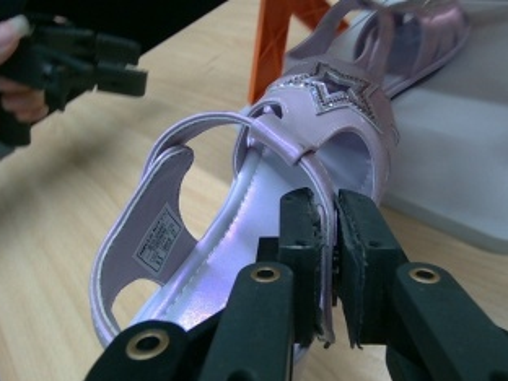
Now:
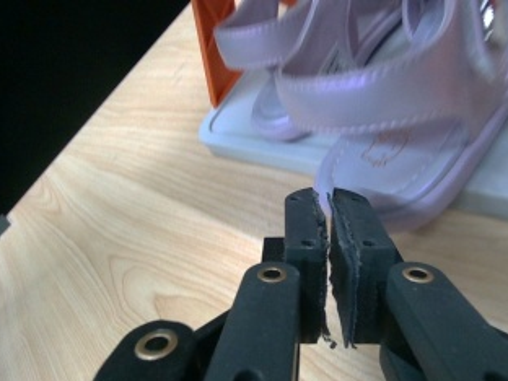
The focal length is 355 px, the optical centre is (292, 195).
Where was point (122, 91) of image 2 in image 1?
[150, 61]
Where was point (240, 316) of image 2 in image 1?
on the gripper
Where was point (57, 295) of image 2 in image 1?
[74, 220]
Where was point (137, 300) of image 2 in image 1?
hidden
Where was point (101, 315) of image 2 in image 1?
hidden
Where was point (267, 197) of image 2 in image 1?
hidden
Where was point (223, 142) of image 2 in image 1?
hidden
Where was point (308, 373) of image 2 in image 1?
hidden
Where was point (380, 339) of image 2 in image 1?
on the gripper
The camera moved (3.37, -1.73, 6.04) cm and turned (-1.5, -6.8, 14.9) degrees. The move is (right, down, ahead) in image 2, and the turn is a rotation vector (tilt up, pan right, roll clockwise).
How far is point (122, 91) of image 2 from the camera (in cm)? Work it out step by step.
Match in image 1: (150, 61)
Lens distortion: small
Without the rotation = (150, 61) rotated by (1.5, 6.8, -14.9) degrees = (166, 91)
Disparity in x = 166 - 122 = 44 px
Pixels from centre = 166 - 292 = -126 px
Depth = (focal length * move right - pixels from centre * move ahead) / disparity = (355 * 3.37 - (-126) * 6.04) / 44 = (1196.35 - (-761.04)) / 44 = 1957.39 / 44 = 44.5 cm
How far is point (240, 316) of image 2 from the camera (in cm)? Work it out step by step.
Match in image 1: it moves with the camera, so can't triangulate
Depth: about 5.9 cm
